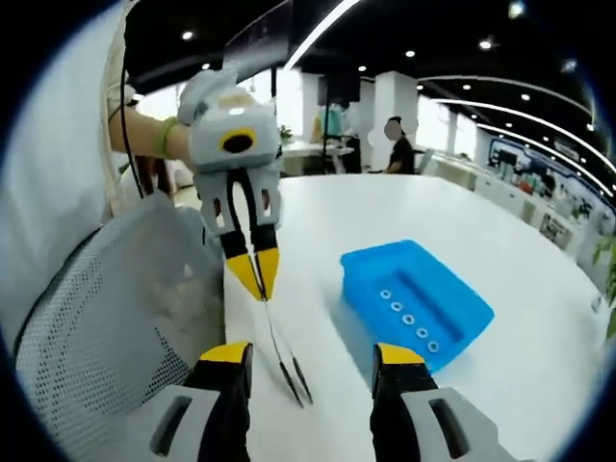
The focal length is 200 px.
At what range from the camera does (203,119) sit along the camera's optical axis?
0.345 ft

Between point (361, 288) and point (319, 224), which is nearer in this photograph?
point (361, 288)

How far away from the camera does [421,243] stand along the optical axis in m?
0.367

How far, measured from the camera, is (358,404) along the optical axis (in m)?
0.136

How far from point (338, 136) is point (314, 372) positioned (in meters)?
1.926

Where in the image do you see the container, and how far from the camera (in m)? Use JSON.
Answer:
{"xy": [452, 308], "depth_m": 0.195}

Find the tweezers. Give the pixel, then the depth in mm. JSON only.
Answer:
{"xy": [286, 372], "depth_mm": 166}

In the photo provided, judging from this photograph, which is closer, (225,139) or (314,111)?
(225,139)

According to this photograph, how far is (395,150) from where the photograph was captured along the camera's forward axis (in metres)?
1.739

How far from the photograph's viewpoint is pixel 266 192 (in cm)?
18.2

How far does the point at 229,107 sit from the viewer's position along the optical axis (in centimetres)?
10.8

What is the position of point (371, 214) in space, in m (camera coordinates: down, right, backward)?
(-0.079, 0.148, -0.478)

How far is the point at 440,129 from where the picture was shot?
13.022 ft

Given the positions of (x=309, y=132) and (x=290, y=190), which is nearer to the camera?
(x=290, y=190)

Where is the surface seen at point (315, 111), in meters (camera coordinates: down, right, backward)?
(-2.853, 0.098, -3.601)

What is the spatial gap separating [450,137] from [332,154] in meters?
4.787

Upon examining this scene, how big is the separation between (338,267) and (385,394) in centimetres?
24.8

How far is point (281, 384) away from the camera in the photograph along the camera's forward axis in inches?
6.11

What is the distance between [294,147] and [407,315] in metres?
2.254
